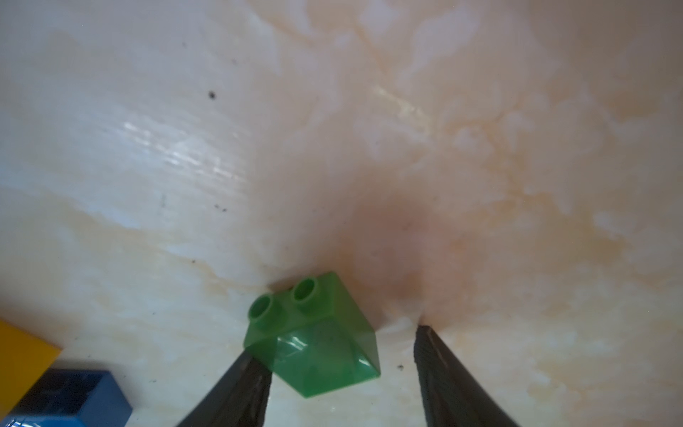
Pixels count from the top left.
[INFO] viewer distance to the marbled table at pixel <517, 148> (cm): 6
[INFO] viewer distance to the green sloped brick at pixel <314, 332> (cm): 7
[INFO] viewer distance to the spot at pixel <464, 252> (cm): 8
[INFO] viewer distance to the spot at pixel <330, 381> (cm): 8
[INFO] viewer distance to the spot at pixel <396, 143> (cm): 6
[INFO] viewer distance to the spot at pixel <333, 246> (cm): 8
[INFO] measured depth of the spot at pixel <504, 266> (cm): 9
